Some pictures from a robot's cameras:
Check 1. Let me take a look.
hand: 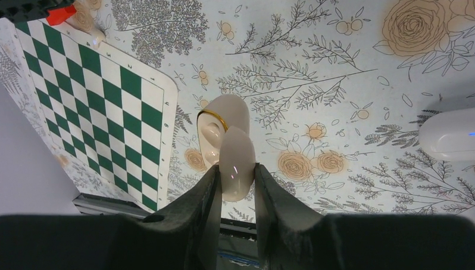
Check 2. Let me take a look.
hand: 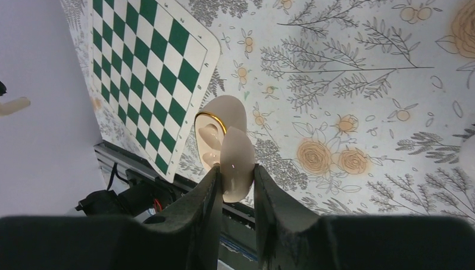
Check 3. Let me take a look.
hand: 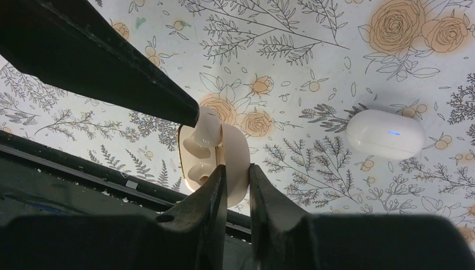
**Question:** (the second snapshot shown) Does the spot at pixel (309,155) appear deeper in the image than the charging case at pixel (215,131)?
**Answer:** yes

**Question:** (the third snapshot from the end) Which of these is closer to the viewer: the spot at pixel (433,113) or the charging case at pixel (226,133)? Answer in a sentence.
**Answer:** Looking at the spot at pixel (433,113) and the charging case at pixel (226,133), the camera sits closer to the charging case at pixel (226,133).

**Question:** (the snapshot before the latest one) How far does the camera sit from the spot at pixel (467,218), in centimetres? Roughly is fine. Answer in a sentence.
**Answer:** From the lens, the spot at pixel (467,218) is about 20 centimeters away.

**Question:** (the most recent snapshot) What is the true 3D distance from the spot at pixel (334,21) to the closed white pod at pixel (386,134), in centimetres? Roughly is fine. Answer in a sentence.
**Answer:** The segment joining the spot at pixel (334,21) and the closed white pod at pixel (386,134) has a length of 10 centimeters.

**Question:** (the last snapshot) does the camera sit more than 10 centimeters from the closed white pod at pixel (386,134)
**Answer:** yes

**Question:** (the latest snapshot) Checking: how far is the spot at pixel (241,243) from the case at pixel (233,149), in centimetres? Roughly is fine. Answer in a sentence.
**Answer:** A string stretched from the spot at pixel (241,243) to the case at pixel (233,149) would measure 23 centimeters.

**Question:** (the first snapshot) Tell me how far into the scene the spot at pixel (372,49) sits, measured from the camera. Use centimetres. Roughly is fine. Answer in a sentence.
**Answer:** The range from the camera to the spot at pixel (372,49) is 20 centimeters.

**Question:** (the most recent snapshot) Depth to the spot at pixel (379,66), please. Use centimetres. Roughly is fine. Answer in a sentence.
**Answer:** The distance from the camera to the spot at pixel (379,66) is 22 centimeters.

